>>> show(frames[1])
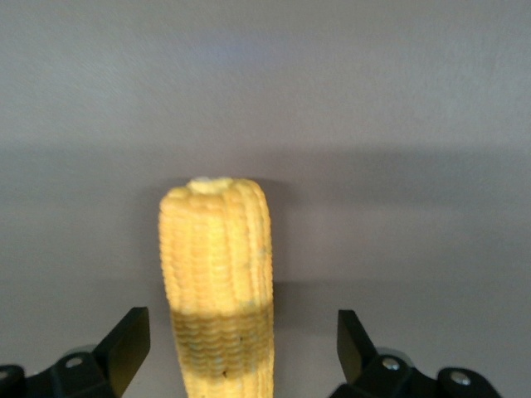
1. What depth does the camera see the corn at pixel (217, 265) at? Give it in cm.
12.8
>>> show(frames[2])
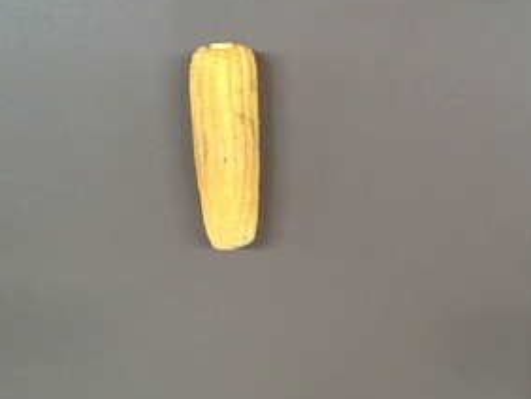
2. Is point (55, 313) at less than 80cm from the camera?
Yes.
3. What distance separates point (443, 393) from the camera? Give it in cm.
60.0
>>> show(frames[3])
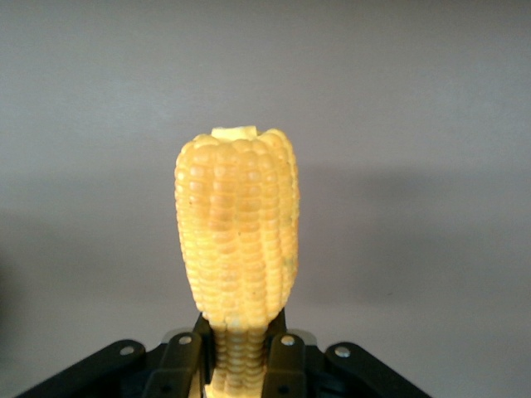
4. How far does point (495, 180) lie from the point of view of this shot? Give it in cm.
35.9
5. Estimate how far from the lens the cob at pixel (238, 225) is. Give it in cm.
11.3
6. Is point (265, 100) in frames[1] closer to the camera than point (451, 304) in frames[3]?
Yes.
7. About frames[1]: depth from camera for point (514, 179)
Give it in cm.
16.2
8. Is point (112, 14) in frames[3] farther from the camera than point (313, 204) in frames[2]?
No.
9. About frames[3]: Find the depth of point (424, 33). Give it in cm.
33.1
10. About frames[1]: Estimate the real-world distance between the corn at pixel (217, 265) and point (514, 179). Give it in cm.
15.4
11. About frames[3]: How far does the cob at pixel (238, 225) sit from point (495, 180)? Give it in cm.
36.4
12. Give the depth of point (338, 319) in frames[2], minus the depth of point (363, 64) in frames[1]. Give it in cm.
45.0
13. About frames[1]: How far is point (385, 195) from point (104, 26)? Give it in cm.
15.7
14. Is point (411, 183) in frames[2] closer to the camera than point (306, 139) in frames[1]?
No.
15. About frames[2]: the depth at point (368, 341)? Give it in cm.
59.9
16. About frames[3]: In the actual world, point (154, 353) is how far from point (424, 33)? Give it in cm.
37.5
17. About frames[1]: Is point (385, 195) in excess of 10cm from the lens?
Yes.
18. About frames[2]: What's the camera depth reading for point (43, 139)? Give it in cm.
60.1
